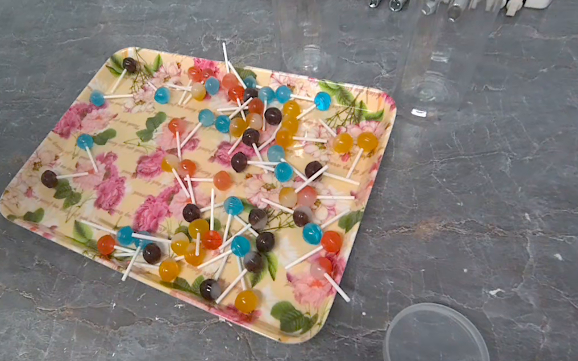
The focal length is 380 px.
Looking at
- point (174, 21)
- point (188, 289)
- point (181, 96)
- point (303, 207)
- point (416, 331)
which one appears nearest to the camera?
point (416, 331)

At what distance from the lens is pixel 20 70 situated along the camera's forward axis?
0.44 metres

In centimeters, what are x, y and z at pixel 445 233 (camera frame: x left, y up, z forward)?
(-10.6, -3.6, 28.5)

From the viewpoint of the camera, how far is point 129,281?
10.78 inches

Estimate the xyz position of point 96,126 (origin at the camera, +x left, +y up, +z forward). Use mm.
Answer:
(194, 50, 366)

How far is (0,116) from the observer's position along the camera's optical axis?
0.39m

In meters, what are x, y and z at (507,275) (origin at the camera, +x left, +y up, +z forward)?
(-0.137, -0.059, 0.265)

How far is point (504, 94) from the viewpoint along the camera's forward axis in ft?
1.17

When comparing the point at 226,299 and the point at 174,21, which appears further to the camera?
the point at 174,21

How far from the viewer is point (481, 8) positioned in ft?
0.93

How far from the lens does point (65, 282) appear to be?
0.900 ft

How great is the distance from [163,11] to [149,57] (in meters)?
0.10

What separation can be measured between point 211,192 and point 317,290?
0.11 metres

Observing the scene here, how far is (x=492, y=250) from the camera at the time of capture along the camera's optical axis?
27.5 cm

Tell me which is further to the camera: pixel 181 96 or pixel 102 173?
pixel 181 96

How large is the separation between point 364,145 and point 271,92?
9.9 centimetres

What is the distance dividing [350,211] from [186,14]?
31.9 cm

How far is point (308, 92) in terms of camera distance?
36.7cm

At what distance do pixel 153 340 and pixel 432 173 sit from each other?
0.24 meters

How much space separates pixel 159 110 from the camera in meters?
0.37

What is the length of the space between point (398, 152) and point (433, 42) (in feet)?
0.25

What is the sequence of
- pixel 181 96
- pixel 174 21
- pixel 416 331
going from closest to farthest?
pixel 416 331, pixel 181 96, pixel 174 21

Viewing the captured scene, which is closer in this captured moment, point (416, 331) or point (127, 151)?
point (416, 331)
